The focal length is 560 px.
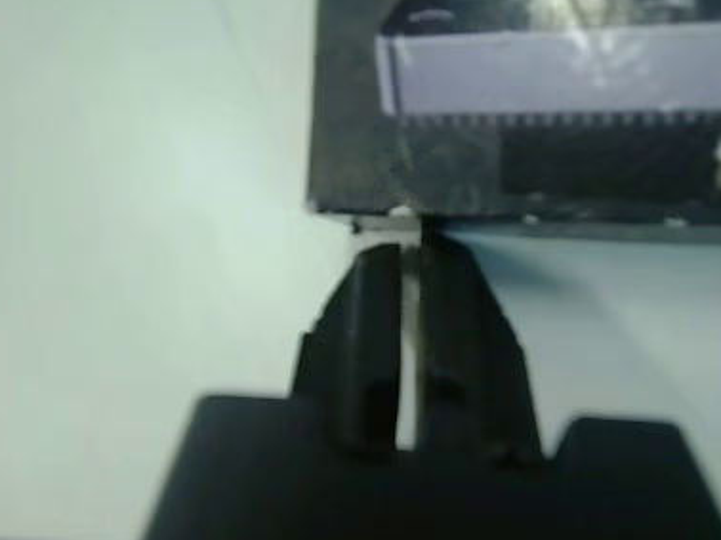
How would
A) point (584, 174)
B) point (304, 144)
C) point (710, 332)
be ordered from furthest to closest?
1. point (304, 144)
2. point (710, 332)
3. point (584, 174)

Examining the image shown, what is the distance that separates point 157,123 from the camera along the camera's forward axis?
0.154 m

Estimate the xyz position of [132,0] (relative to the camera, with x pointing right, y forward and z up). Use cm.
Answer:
(-5.9, 15.6, 7.0)

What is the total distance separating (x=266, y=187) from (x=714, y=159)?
99mm

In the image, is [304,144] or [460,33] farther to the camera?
[304,144]

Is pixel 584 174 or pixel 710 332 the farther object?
pixel 710 332

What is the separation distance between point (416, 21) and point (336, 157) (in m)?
0.027

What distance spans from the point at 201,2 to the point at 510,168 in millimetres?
100

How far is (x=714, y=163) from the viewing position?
0.081 metres

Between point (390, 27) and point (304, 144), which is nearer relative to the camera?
point (390, 27)

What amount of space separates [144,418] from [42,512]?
1.85 inches

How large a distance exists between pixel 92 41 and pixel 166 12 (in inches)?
0.93

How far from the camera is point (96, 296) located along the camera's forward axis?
0.161 metres

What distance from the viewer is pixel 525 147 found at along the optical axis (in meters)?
0.091

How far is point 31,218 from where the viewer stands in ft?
0.549

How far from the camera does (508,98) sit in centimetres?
9.3

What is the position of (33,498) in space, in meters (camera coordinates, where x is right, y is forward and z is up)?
(-0.096, 0.169, -0.067)

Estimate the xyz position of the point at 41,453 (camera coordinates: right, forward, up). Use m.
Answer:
(-0.092, 0.168, -0.053)

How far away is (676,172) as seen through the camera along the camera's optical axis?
83 millimetres

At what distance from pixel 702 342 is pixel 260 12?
127 millimetres

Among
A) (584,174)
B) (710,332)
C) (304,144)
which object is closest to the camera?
(584,174)

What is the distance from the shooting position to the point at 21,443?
170 millimetres

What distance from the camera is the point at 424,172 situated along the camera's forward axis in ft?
0.320
